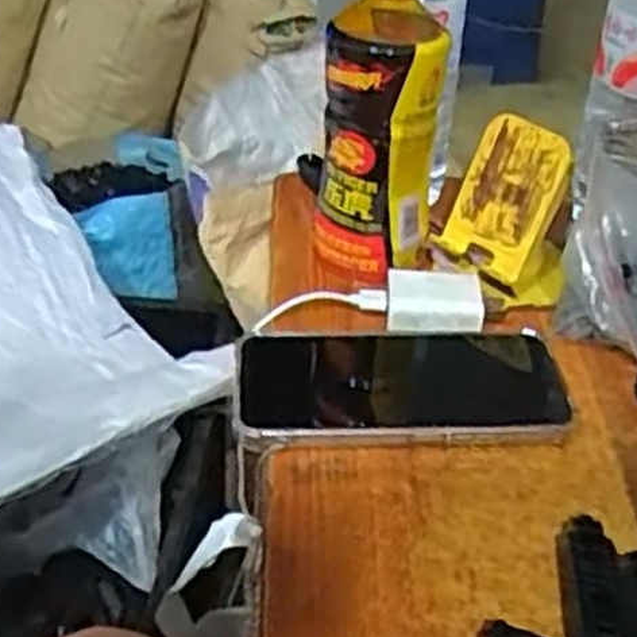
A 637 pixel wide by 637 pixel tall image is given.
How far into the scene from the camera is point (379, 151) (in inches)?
21.97

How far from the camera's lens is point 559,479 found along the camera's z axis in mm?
483

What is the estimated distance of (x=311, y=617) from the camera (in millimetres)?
412

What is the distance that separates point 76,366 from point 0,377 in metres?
0.073

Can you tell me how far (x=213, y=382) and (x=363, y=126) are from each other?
32.8 cm

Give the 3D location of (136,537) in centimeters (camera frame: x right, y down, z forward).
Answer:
(-14.7, 17.7, 84.0)

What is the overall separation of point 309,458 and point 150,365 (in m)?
0.484

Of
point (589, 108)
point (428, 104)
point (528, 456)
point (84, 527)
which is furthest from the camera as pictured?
point (84, 527)

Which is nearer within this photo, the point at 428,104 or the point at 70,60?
the point at 428,104

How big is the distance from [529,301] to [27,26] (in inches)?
40.80

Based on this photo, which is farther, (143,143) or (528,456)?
(143,143)

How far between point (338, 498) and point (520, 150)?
9.47 inches

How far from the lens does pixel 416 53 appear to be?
0.528 metres

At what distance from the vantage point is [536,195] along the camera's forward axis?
58.0cm

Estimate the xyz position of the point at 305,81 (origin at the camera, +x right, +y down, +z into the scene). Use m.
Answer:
(-0.013, -0.246, 1.038)

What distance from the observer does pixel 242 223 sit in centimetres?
76.8

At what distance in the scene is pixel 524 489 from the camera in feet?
1.568

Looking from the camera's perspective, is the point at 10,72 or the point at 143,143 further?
the point at 10,72

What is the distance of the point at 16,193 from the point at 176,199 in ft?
0.561

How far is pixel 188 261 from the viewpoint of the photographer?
115.2 centimetres

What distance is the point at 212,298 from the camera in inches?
46.27

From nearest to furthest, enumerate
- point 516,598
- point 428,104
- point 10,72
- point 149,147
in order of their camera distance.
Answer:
1. point 516,598
2. point 428,104
3. point 149,147
4. point 10,72

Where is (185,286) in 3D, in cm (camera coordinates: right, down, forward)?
(-15.2, -3.7, 116.5)
